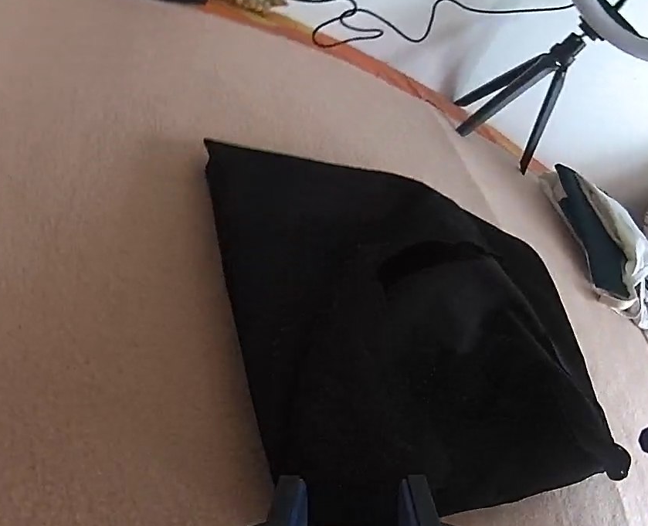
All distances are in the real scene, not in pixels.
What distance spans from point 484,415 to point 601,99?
71.4 centimetres

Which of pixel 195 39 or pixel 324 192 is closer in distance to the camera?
pixel 324 192

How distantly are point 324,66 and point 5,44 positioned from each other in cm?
29.9

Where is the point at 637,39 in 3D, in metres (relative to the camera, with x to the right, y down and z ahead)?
(0.378, -0.311, 0.458)

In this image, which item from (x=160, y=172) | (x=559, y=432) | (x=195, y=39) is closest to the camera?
(x=559, y=432)

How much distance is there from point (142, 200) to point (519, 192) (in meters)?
0.464

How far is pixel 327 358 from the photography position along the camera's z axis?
6.82 inches

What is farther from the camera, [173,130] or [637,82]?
[637,82]

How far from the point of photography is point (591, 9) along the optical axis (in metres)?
0.455

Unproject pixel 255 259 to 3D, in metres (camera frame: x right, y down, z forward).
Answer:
(-0.030, -0.002, 0.206)

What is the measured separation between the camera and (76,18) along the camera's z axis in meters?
0.303

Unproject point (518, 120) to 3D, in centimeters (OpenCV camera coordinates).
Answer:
(30.7, -24.5, 70.8)

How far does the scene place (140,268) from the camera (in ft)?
0.608

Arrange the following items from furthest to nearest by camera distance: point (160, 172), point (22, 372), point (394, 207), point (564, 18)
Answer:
point (564, 18)
point (394, 207)
point (160, 172)
point (22, 372)

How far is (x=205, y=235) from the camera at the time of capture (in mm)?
216

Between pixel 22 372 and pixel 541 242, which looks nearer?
pixel 22 372

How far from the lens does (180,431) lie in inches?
5.83

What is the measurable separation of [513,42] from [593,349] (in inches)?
18.03

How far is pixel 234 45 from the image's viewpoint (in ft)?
1.263

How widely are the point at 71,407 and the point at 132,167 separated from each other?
0.426ft

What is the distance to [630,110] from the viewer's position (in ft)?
2.279

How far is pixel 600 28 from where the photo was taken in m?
0.467

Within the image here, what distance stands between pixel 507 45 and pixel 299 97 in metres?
0.408
